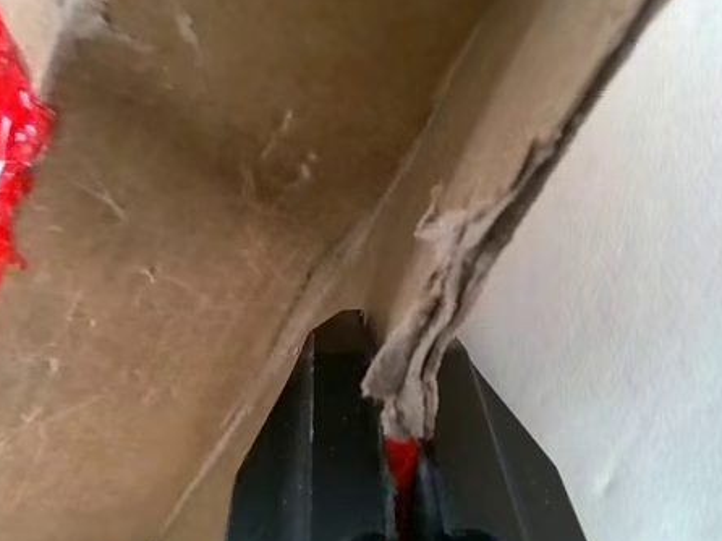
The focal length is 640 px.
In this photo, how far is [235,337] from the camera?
0.104 m

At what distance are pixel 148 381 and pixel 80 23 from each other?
0.192 feet

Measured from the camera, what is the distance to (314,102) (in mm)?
79

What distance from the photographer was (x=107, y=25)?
0.063m

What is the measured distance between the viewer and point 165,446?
117 millimetres

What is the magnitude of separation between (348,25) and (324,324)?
0.039m

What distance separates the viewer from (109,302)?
8.4 cm

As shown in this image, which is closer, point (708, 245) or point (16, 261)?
point (16, 261)

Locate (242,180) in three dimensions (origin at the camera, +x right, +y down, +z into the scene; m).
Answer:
(-0.015, -0.012, 0.082)

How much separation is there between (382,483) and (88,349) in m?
0.050

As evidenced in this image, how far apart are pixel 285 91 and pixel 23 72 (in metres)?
0.028

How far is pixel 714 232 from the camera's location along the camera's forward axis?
101 mm

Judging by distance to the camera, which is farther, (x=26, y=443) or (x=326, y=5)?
(x=26, y=443)

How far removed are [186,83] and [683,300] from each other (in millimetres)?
81

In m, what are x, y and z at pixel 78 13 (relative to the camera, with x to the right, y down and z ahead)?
(-0.027, -0.025, 0.061)

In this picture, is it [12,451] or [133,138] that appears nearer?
[133,138]

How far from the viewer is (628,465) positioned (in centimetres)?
10.2

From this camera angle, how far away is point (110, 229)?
0.077 meters

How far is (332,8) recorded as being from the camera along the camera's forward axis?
7.2 cm

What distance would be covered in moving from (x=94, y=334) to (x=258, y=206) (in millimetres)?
29

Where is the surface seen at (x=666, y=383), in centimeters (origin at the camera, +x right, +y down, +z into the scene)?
(4.8, 1.8, 10.1)
